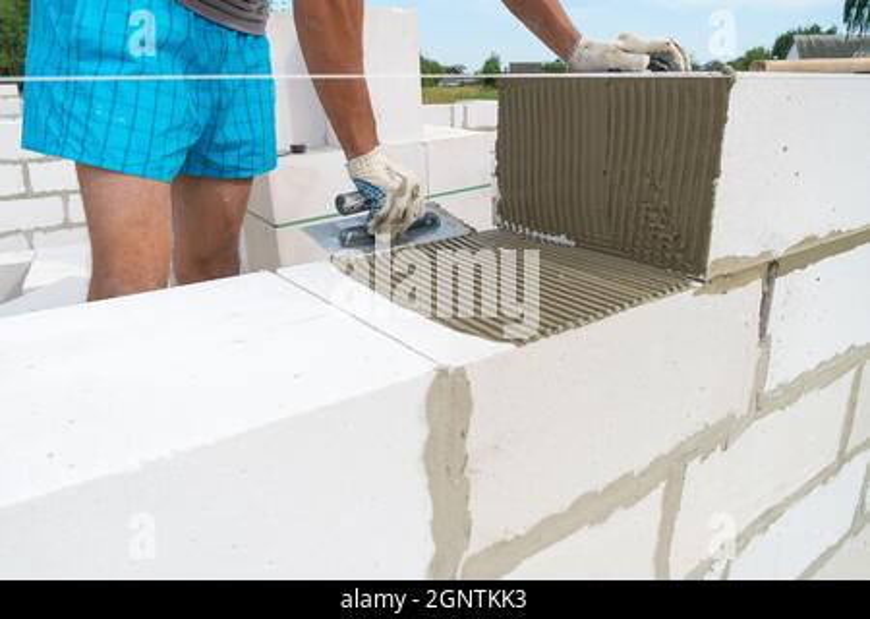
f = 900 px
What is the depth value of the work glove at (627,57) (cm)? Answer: 161.2 centimeters
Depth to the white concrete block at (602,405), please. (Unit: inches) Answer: 45.2 inches
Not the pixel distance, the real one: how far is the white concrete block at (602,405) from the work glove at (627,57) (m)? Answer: 0.750 meters
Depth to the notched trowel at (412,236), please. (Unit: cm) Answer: 145.0 centimeters
